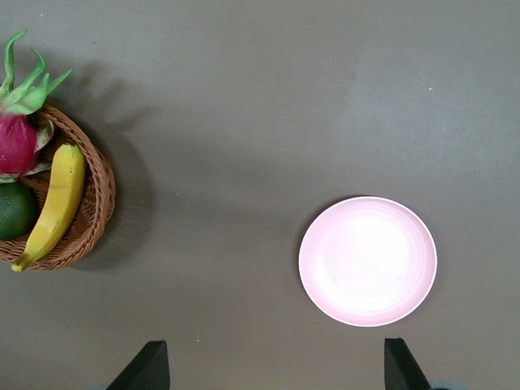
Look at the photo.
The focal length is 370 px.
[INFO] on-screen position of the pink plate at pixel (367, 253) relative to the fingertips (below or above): above
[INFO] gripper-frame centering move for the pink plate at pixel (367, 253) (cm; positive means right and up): +11, -4
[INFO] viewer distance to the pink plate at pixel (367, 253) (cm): 54
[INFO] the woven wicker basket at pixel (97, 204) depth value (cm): 50
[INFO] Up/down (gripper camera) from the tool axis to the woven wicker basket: up
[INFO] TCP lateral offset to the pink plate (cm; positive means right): +11
